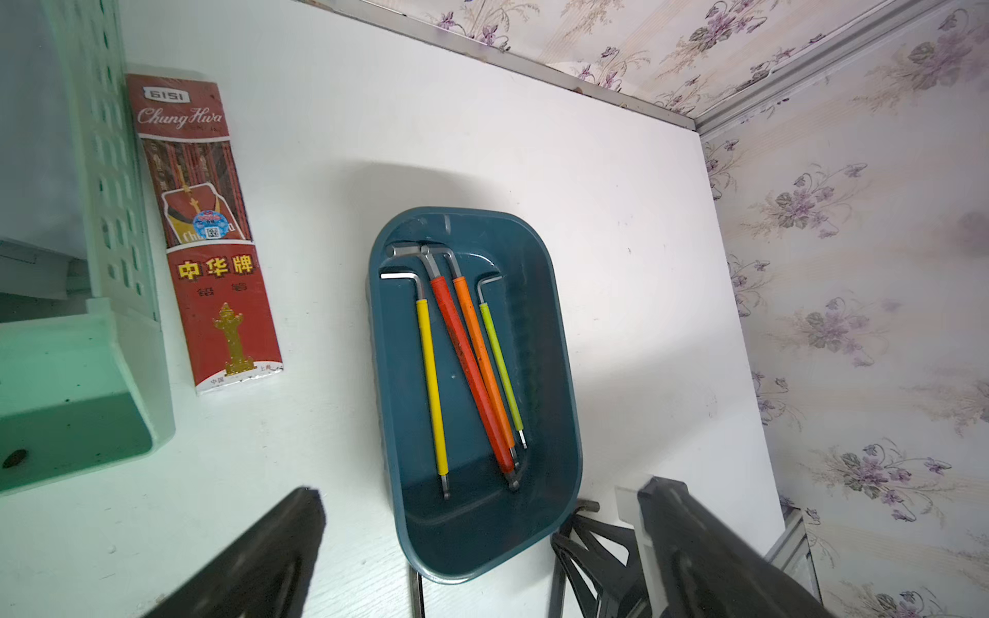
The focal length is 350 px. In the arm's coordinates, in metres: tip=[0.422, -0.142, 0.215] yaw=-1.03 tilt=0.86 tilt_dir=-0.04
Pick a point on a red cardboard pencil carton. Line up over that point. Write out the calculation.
Red cardboard pencil carton: pixel (208, 242)
Where the gripper would land: (344, 427)
Gap right in the picture: about -0.097 m
Gap up in the picture: about 0.115 m
Picture right, in the arm's axes = (cos(yaw), sin(yaw)) = (cos(-1.03), sin(-1.03)) = (0.515, -0.857)
Picture up, in the arm's axes = (-sin(yaw), cos(yaw)) = (0.857, 0.515)
Move = gap right * picture right + gap up * picture up = -0.097 * (0.515, -0.857) + 0.115 * (0.857, 0.515) = (0.049, 0.142) m
Goal = tip + move = (0.422, -0.142) + (0.049, 0.142) = (0.471, 0.000) m
Length of the move = sqrt(0.049^2 + 0.142^2) = 0.150 m
Lined up to begin with (within 0.02 m)? 0.150 >= 0.02, so no
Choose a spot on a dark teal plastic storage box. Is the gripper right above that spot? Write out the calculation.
Dark teal plastic storage box: pixel (545, 342)
Where the gripper would land: (344, 427)
Gap right in the picture: about 0.164 m
Gap up in the picture: about 0.066 m
Picture right, in the arm's axes = (cos(yaw), sin(yaw)) = (cos(-1.03), sin(-1.03)) = (0.515, -0.857)
Picture up, in the arm's axes = (-sin(yaw), cos(yaw)) = (0.857, 0.515)
Move = gap right * picture right + gap up * picture up = 0.164 * (0.515, -0.857) + 0.066 * (0.857, 0.515) = (0.141, -0.107) m
Goal = tip + move = (0.422, -0.142) + (0.141, -0.107) = (0.563, -0.249) m
Length of the move = sqrt(0.141^2 + (-0.107)^2) = 0.177 m
Lined up (within 0.02 m)? 0.177 >= 0.02, so no
